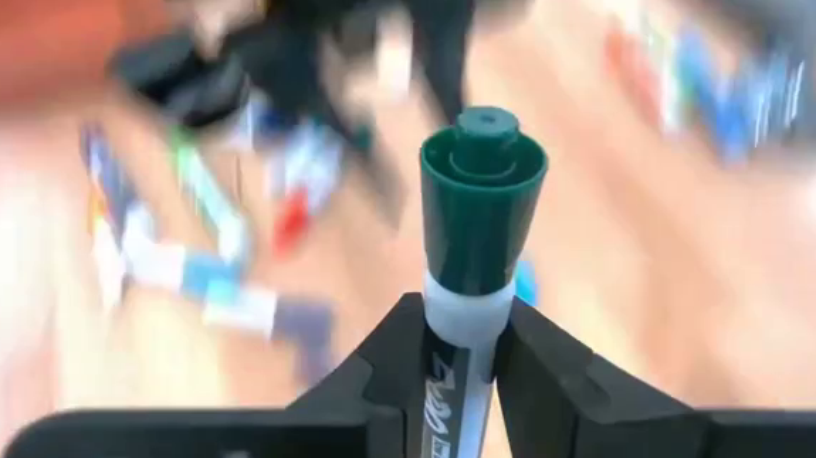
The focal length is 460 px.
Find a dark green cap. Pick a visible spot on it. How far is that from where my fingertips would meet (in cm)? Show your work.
Where the fingertips would meet: at (466, 320), depth ≈ 10.9 cm
Dark green cap: at (483, 159), depth ≈ 6.7 cm
Forward = object depth − fingertip depth = 6.7 − 10.9 = -4.2 cm
Right of the fingertips ≈ -0.2 cm
Down from the fingertips ≈ -3.0 cm
Distance = √(forward² + right² + down²) = √((-4.2)² + (-0.2)² + (-3.0)²) = 5.2 cm
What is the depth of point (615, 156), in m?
0.35
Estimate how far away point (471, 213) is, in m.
0.07
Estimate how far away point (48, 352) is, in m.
0.29
